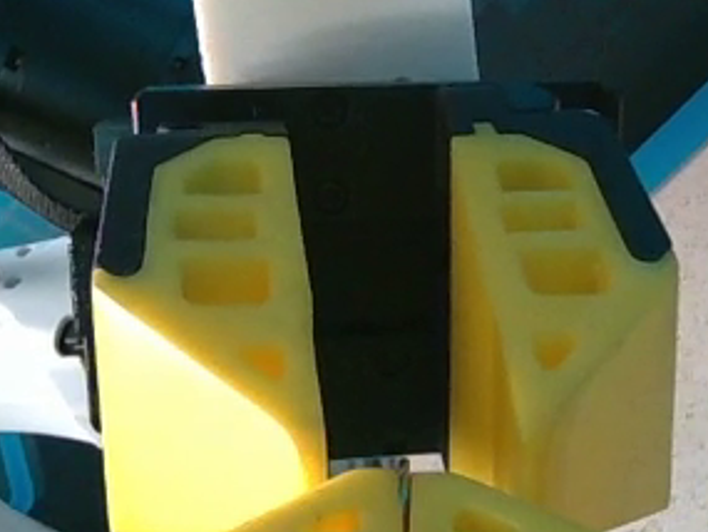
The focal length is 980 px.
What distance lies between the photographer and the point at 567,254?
0.407 ft

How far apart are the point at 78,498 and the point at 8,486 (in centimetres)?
6.2

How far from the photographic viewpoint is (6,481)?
0.852 m

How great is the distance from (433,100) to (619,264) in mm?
54

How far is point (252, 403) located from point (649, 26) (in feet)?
2.274

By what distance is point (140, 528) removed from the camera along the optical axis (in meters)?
0.118

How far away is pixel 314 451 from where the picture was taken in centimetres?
9.9

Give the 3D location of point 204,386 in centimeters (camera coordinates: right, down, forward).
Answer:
(-1.6, 1.2, 10.6)

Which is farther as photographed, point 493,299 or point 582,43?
point 582,43

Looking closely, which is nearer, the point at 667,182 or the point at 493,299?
the point at 493,299

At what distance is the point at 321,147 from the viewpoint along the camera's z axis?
165 millimetres

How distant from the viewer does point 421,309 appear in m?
0.176

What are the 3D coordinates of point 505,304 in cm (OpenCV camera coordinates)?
(1.8, 0.4, 11.5)

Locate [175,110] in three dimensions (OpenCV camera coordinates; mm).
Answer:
(-30, -26, 162)

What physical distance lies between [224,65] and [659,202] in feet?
1.882

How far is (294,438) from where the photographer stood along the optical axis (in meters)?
0.099

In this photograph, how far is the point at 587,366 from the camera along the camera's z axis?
0.106 m

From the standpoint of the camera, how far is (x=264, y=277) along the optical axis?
0.395 ft

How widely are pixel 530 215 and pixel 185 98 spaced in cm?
6.5

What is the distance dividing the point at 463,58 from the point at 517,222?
5.5 cm
